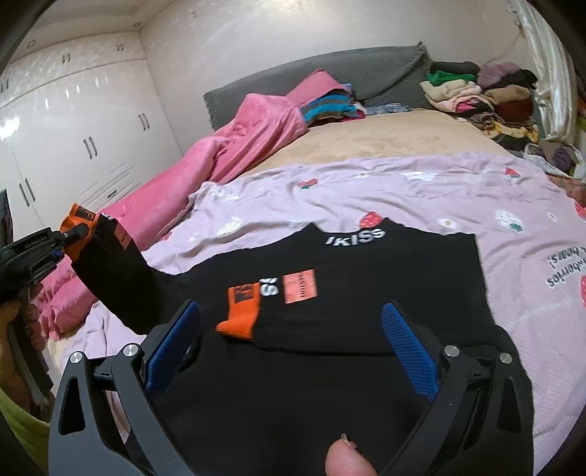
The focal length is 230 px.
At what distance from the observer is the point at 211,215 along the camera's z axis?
56.8 cm

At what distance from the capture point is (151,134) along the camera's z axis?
6.763 ft

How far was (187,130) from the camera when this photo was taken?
2312mm

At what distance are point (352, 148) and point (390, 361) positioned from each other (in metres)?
0.815

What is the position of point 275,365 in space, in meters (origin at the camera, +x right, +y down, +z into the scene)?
(-0.018, 0.136, 0.216)

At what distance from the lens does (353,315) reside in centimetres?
23.3

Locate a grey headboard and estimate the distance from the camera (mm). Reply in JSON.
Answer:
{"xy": [366, 70], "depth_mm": 1409}

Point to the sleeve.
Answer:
[121, 289]

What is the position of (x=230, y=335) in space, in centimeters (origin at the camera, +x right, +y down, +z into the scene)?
(-7.7, 11.9, 25.6)

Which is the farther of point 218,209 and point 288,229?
point 218,209

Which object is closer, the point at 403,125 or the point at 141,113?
the point at 403,125

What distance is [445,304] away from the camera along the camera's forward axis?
0.205 meters

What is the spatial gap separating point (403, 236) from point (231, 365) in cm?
29.7

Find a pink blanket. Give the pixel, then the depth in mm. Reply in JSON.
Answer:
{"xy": [220, 154], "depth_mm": 977}

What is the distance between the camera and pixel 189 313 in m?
0.097

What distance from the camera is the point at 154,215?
0.601 meters

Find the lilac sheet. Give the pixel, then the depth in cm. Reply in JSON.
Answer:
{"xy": [440, 190], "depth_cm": 39.7}

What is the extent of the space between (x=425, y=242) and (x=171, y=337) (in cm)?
32.6

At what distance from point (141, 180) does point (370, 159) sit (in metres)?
2.379

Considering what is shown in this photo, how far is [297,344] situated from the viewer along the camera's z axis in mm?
223

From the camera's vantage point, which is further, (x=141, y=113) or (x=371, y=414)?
(x=141, y=113)
